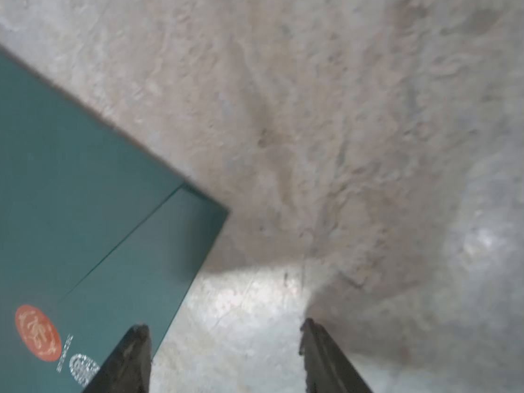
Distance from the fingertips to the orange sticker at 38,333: twelve centimetres.
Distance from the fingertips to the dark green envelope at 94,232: seven centimetres.
